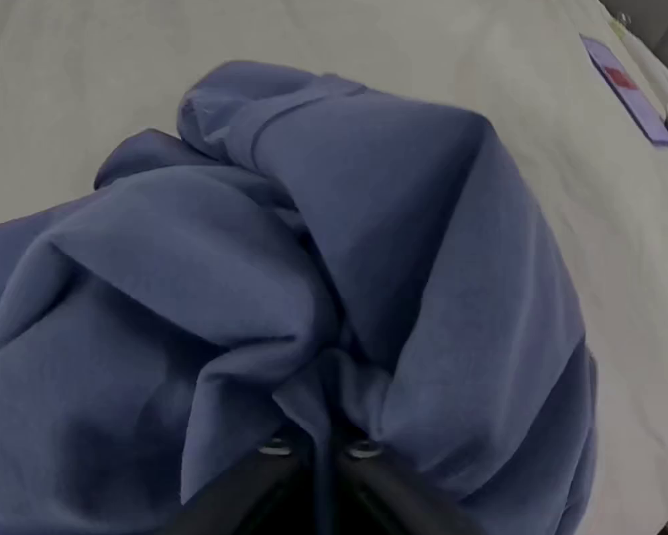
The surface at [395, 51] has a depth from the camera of 244mm.
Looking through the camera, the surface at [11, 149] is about 150mm away.
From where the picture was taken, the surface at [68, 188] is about 151mm away.
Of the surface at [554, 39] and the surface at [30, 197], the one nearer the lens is the surface at [30, 197].
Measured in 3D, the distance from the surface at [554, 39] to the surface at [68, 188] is 460mm.
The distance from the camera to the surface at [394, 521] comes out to 64mm.
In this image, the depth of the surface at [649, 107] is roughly 327mm.
